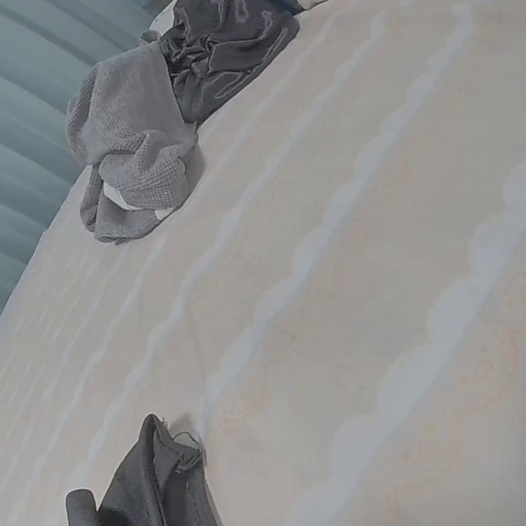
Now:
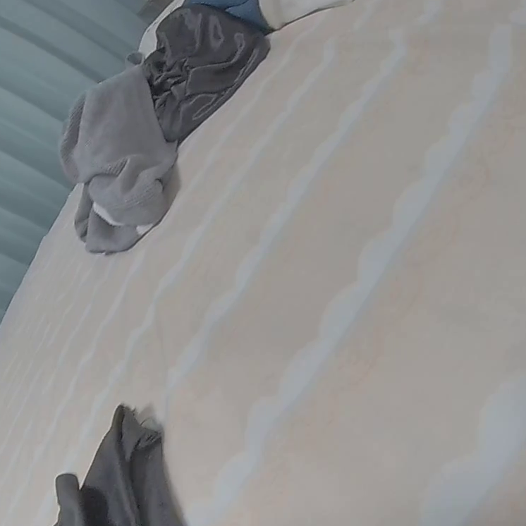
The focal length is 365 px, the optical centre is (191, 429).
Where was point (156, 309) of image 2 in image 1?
[186, 301]
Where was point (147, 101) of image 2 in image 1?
[165, 78]
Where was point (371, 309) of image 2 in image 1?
[495, 307]
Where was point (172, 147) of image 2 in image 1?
[192, 128]
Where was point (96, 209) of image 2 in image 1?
[107, 191]
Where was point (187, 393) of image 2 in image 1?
[237, 405]
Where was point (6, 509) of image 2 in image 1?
[5, 525]
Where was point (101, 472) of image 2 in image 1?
[124, 494]
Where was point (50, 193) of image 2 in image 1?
[50, 188]
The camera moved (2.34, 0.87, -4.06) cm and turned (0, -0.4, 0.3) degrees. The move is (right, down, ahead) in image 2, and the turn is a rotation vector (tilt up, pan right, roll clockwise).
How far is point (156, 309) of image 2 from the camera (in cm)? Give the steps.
Match in image 1: (186, 301)
Lens distortion: small
Corrected for the turn = (186, 301) rotated by (0, 0.4, -0.3) degrees = (188, 301)
Shift in x = 188 − 156 = 32 px
Pixels from centre = 188 − 191 = -3 px
Depth = (focal length × move right − pixels from centre × move ahead) / shift = (365 × 2.34 − (-3) × (-4.06)) / 32 = (854.1 − 12.18) / 32 = 841.92 / 32 = 26.3 cm
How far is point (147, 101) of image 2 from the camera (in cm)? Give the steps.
Match in image 1: (165, 78)
Lens distortion: too large to triangulate
Depth by eye ≈ 33.0 cm
